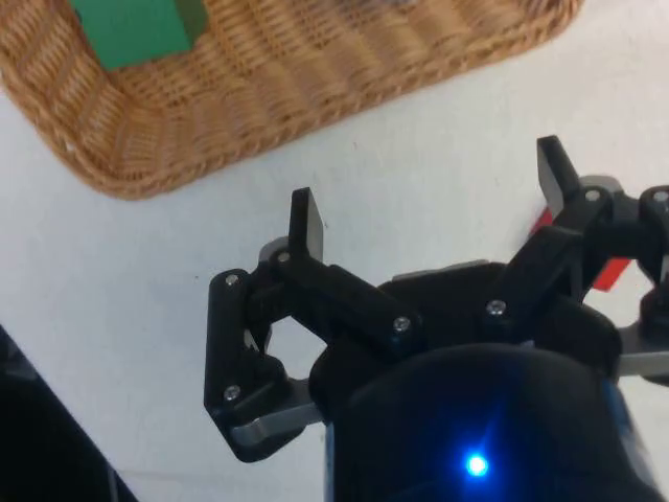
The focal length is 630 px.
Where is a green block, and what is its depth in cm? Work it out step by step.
Position in the image: (129, 31)
Edge pixels: (87, 35), (199, 35)
Size in pixels = 199 − 87 = 112 px
Physical size ≈ 5.4 cm
Distance from the camera = focal length × physical size / size in pixels = 630 × 5.4 / 112 = 30.4 cm
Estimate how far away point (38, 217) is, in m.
0.47
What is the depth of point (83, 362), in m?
0.56
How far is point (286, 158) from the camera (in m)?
0.44
